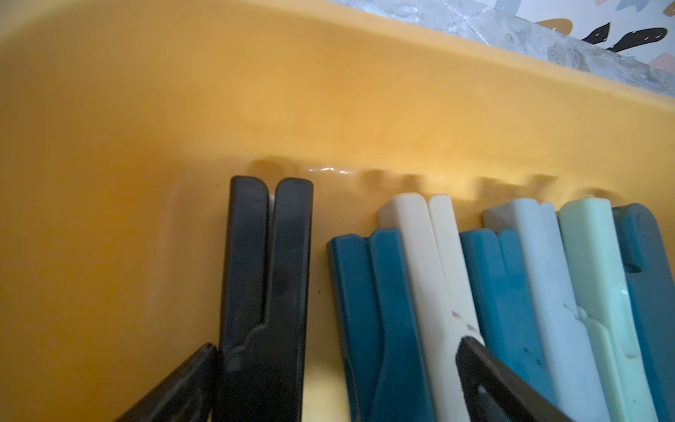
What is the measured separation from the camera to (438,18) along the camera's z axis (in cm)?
18.7

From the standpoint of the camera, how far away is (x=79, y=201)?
0.242ft

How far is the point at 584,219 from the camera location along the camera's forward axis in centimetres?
13.2

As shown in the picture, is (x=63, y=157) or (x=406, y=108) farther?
(x=406, y=108)

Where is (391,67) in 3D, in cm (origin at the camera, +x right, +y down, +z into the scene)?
(2.0, -4.9, 8.1)

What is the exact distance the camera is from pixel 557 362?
113 millimetres

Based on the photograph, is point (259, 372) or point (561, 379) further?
point (561, 379)

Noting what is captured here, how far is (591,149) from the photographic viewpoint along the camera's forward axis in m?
0.13

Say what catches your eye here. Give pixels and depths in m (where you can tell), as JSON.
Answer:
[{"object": "beige pliers", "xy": [431, 263], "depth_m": 0.106}, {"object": "black pliers", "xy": [263, 273]}]

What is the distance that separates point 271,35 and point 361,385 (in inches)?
4.56

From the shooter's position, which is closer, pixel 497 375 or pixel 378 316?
pixel 497 375

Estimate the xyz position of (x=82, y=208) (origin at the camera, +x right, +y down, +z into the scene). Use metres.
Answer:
(-0.079, -0.004, 0.075)

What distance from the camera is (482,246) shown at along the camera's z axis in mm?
116

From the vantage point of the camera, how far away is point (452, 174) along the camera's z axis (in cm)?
14.1

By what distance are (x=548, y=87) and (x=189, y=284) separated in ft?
0.55

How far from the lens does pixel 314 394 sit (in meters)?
0.11

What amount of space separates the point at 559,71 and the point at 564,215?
0.274ft

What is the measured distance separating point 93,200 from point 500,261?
0.17m
